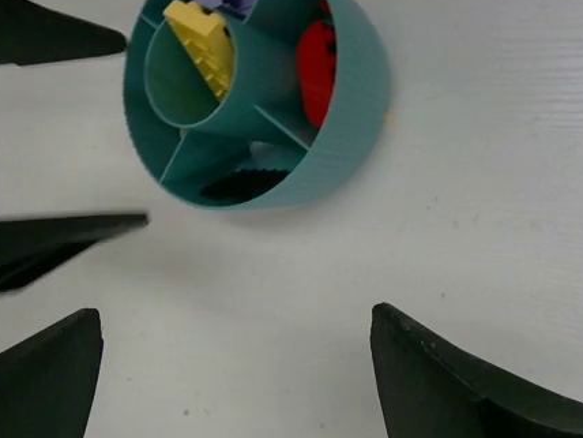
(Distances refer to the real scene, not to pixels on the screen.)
the spot at (358, 285) ↔ the spot at (115, 41) distance	21.2 centimetres
depth of the spot at (14, 277)	23.8 centimetres
farthest of the spot at (357, 299) and the spot at (37, 299)	the spot at (37, 299)
the spot at (358, 285) depth value	36.4 centimetres
the spot at (320, 319) depth from viewpoint	37.9 centimetres
